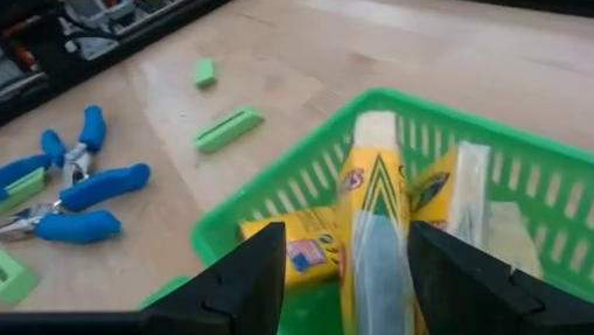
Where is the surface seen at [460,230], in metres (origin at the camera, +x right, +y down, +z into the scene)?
(0.052, 0.020, 0.119)

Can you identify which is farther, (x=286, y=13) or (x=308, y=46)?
(x=286, y=13)

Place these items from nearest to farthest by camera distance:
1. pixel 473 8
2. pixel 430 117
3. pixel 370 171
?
pixel 370 171
pixel 430 117
pixel 473 8

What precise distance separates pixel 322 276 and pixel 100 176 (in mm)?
237

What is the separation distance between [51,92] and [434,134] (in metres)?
0.565

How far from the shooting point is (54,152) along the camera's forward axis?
0.369 m

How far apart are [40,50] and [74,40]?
4.8cm

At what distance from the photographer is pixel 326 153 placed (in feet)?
0.566

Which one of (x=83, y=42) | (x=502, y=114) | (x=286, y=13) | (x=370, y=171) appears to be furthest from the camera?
(x=83, y=42)

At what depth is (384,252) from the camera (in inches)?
4.42

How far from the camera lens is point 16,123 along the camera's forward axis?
521mm

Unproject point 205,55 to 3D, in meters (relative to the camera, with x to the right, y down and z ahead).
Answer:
(-0.111, -0.137, 0.470)

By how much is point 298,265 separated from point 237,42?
1.297 feet

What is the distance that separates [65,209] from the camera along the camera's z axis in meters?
0.303

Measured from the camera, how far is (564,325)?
4.9 cm

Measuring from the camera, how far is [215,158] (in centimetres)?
29.6

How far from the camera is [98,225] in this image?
10.12 inches

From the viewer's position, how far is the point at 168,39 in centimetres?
56.9

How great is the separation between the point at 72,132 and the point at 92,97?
80mm

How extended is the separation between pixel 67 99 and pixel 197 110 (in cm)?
26.9

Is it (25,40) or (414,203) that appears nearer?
(414,203)

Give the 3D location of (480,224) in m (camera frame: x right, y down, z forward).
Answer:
(0.059, 0.018, 0.120)

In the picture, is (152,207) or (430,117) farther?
(152,207)
